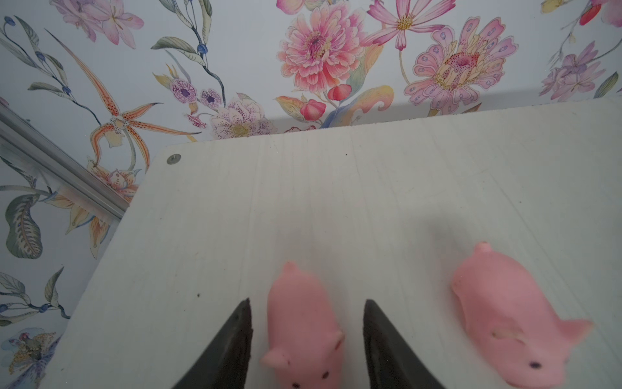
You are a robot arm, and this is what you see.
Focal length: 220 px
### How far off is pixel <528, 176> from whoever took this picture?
144 mm

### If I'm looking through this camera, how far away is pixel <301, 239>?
134 mm

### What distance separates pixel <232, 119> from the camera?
381 mm

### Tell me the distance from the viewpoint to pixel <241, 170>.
173 mm

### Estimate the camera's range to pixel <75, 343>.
112 mm

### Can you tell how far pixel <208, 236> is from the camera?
141 mm

